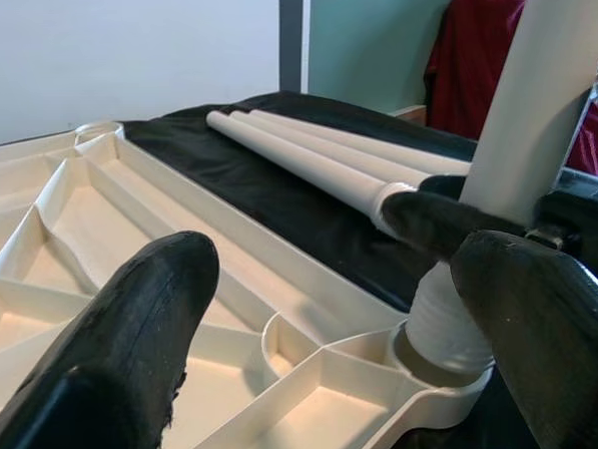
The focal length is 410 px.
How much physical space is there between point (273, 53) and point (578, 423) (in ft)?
3.016

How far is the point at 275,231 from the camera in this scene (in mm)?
342

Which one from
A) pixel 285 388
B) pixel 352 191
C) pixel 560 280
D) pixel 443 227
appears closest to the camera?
pixel 560 280

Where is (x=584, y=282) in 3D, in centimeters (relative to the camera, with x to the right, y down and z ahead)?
(4.7, 1.0, 6.6)

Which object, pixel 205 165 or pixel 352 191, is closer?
pixel 352 191

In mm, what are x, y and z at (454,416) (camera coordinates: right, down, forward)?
(79, 97, 202)

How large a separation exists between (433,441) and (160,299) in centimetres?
17.9

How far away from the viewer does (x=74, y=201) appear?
37.4cm

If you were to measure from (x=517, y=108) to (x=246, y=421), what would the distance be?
0.576ft

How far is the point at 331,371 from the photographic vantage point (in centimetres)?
21.2

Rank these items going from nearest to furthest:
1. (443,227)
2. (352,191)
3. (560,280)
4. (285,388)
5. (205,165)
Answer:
(560,280)
(443,227)
(285,388)
(352,191)
(205,165)

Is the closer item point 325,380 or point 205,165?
point 325,380

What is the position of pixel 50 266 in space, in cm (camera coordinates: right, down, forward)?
(-17.7, 3.0, 28.9)

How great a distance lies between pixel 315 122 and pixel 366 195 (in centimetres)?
28.6

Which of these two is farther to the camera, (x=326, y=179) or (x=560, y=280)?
(x=326, y=179)

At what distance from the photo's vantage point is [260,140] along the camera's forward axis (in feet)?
1.595

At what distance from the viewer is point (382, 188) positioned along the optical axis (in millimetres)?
355

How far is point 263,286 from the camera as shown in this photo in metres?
0.276

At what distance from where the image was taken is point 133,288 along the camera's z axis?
69 millimetres

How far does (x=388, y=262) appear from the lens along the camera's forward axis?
316 mm

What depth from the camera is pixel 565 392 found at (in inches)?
2.47

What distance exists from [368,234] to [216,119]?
31.3cm

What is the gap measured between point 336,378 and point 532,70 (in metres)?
0.166
